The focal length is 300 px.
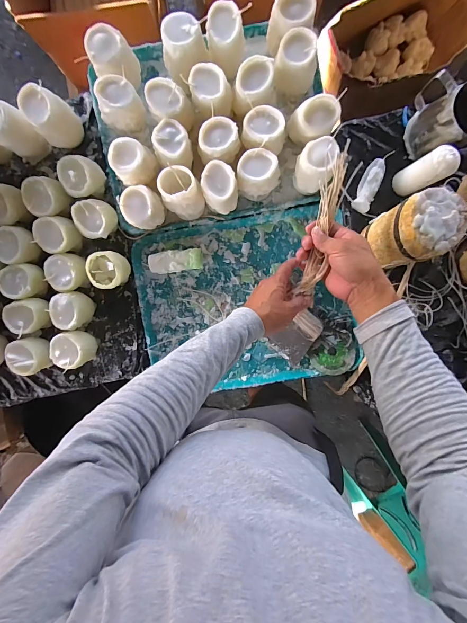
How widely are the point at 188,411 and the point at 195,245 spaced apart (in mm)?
366

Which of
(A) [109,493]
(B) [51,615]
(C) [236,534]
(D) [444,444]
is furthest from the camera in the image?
(D) [444,444]

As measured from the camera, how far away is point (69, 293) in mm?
578

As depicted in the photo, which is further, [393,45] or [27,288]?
[393,45]

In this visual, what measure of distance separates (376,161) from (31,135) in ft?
2.084

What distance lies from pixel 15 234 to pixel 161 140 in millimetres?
326

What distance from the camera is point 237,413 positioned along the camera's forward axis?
540 millimetres

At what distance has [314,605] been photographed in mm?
185

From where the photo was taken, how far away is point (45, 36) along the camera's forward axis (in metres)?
0.813

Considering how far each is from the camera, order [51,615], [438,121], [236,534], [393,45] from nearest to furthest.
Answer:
1. [51,615]
2. [236,534]
3. [438,121]
4. [393,45]

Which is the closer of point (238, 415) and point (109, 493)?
point (109, 493)

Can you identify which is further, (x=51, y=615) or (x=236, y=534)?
(x=236, y=534)

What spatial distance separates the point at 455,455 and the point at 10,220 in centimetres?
77.5

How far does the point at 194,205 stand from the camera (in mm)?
551

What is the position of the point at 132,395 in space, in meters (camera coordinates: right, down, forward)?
(-0.116, 0.096, 0.346)

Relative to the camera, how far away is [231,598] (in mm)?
175

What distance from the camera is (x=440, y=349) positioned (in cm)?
54.7

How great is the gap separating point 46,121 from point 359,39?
0.867 metres

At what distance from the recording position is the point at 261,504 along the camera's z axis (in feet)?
0.913

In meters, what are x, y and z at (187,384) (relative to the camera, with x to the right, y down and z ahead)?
(-0.057, 0.091, 0.373)

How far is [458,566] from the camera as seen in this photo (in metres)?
0.240

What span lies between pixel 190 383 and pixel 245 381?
283 mm

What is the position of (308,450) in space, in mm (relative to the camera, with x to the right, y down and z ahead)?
(122, 227, 493)
